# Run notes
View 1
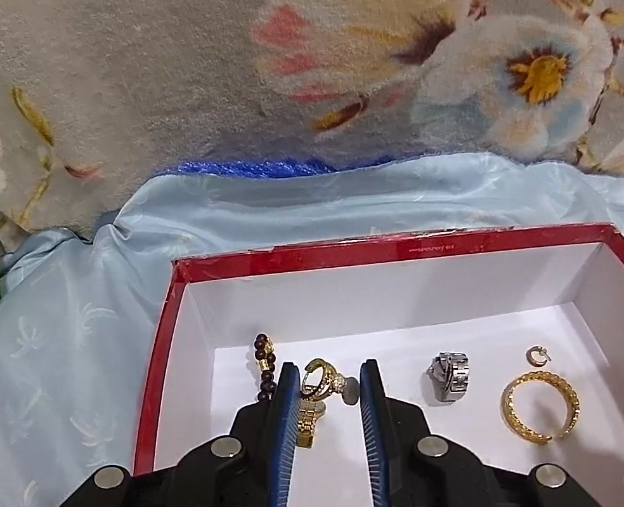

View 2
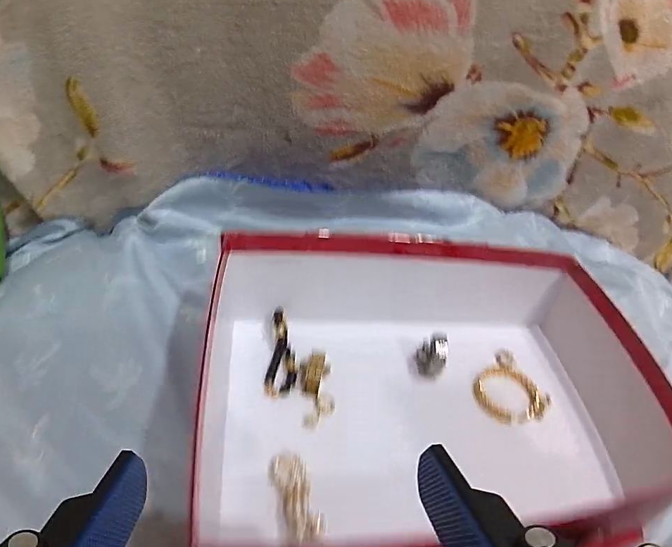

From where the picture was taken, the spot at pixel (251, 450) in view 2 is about 26.5 centimetres away.
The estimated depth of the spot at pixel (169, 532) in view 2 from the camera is 20.7 centimetres.
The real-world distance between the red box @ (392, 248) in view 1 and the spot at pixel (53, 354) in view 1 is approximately 28.2 centimetres.
